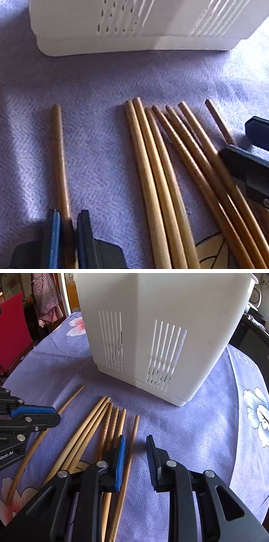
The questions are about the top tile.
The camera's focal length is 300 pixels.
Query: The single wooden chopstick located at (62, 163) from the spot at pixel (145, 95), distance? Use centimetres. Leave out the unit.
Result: 5.8
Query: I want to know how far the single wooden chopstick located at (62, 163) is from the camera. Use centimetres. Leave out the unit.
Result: 13.1
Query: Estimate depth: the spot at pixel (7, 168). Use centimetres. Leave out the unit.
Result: 12.3
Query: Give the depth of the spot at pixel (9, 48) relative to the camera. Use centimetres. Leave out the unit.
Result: 14.6
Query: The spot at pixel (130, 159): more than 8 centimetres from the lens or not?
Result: yes
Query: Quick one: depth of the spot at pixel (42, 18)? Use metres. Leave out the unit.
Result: 0.120
